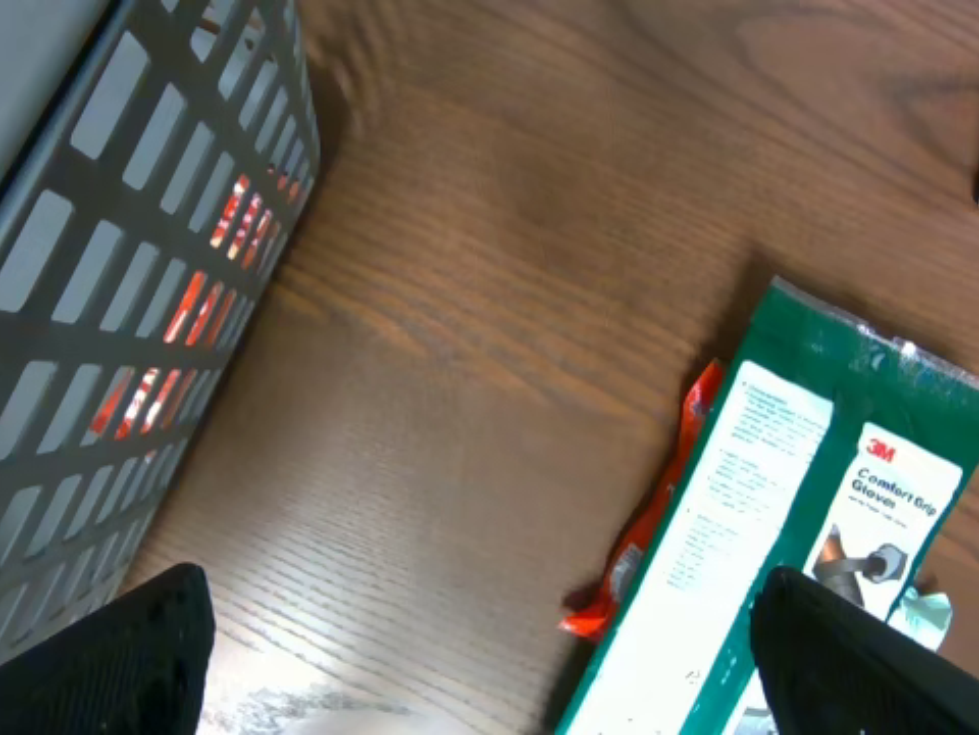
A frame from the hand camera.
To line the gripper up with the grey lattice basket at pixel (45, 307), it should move 96 mm left and 19 mm up.
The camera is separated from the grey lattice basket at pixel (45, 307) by 147 mm.
